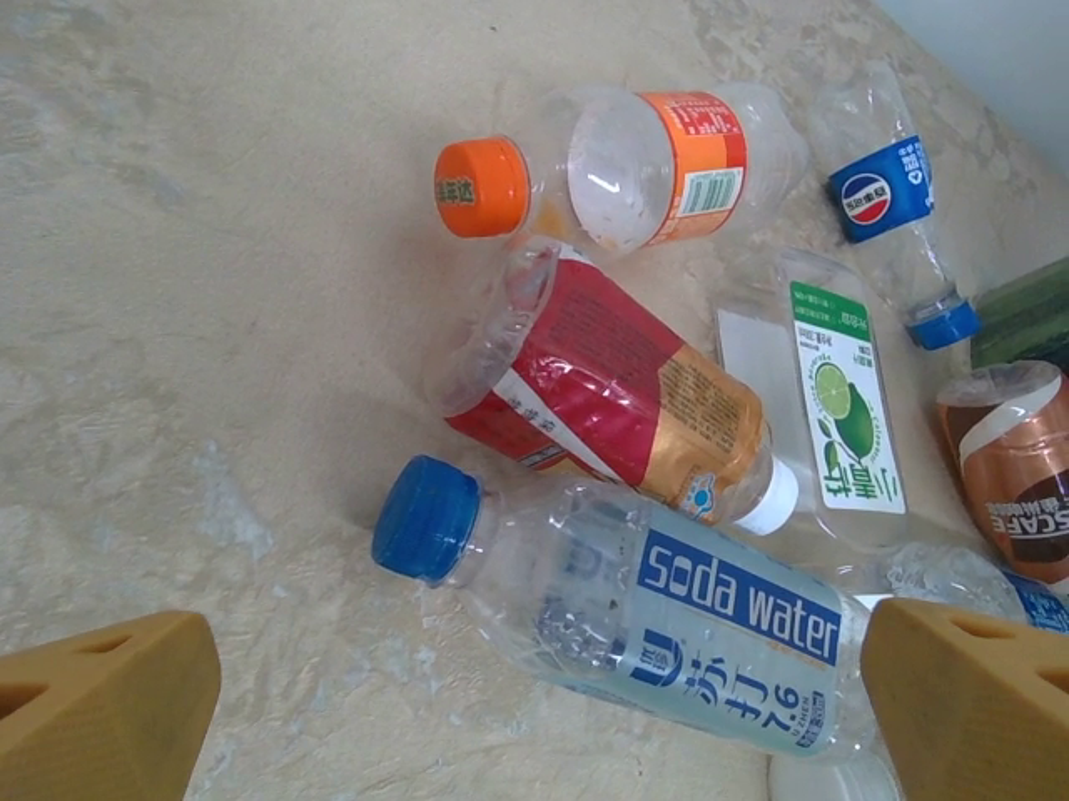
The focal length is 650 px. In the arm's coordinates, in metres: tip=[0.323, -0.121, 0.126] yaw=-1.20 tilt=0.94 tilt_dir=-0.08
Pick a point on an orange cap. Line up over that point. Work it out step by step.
Orange cap: at (480, 174)
Spot straight below the gripper: (331, 635)
Offset right in the picture ≈ 0.017 m
Offset up in the picture ≈ 0.131 m
Picture right, in the arm's axes = (cos(yaw), sin(yaw)) = (cos(-1.20), sin(-1.20)) = (0.362, -0.932)
Picture up, in the arm's axes = (-sin(yaw), cos(yaw)) = (0.932, 0.362)
Move = offset right · picture right + offset up · picture up = 0.017 · (0.362, -0.932) + 0.131 · (0.932, 0.362) = (0.128, 0.032) m
Goal = tip + move = (0.323, -0.121) + (0.128, 0.032) = (0.451, -0.089) m
Distance to move = √(0.128² + 0.032²) = 0.132 m
Lined up before the move (within 0.02 m)? 0.132 ≥ 0.02, so no
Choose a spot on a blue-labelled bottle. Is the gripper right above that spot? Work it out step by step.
Blue-labelled bottle: at (871, 154)
Spot straight below the gripper: (331, 635)
Offset right in the picture ≈ 0.248 m
Offset up in the picture ≈ 0.245 m
Picture right, in the arm's axes = (cos(yaw), sin(yaw)) = (cos(-1.20), sin(-1.20)) = (0.362, -0.932)
Picture up, in the arm's axes = (-sin(yaw), cos(yaw)) = (0.932, 0.362)
Move = offset right · picture right + offset up · picture up = 0.248 · (0.362, -0.932) + 0.245 · (0.932, 0.362) = (0.318, -0.142) m
Goal = tip + move = (0.323, -0.121) + (0.318, -0.142) = (0.641, -0.263) m
Distance to move = √(0.318² + (-0.142)²) = 0.348 m
Lined up (within 0.02 m)? 0.348 ≥ 0.02, so no
